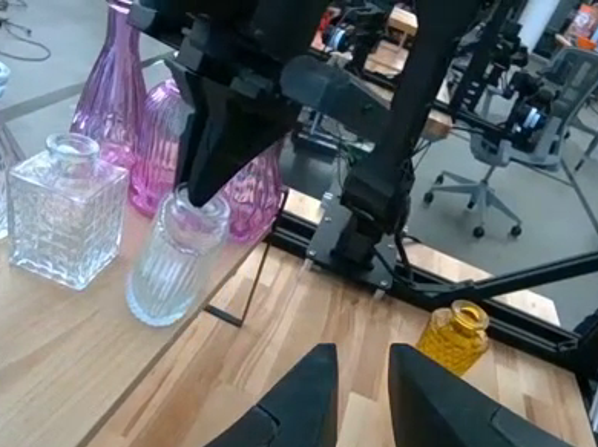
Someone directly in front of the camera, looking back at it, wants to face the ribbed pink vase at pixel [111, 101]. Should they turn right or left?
Right

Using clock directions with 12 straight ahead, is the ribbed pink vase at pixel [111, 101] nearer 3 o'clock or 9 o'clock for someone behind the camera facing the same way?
9 o'clock

